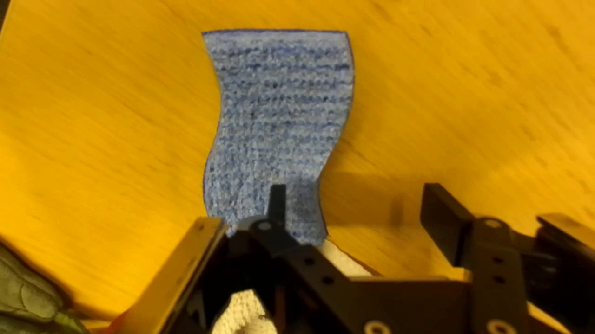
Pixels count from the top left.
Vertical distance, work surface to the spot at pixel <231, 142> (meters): 0.020
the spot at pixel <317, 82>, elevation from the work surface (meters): 0.021
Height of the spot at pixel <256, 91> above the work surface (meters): 0.020
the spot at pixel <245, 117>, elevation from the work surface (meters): 0.019
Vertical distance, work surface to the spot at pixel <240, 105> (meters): 0.019
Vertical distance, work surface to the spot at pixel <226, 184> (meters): 0.024
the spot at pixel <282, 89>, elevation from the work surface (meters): 0.020
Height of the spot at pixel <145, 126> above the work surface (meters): 0.000
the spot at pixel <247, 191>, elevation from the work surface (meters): 0.025
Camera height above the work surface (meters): 0.176
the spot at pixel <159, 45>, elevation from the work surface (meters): 0.000
